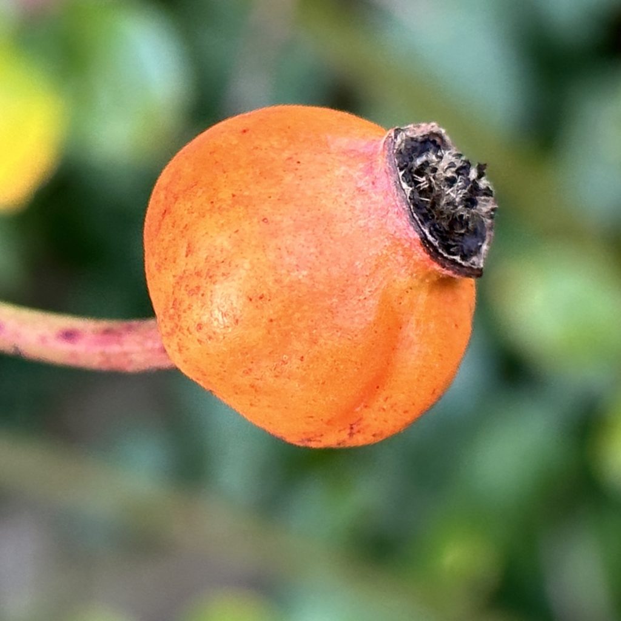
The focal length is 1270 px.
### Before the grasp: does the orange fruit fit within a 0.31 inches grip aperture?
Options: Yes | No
No

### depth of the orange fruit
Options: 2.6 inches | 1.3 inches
2.6 inches

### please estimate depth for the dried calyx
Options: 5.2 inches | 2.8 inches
2.8 inches

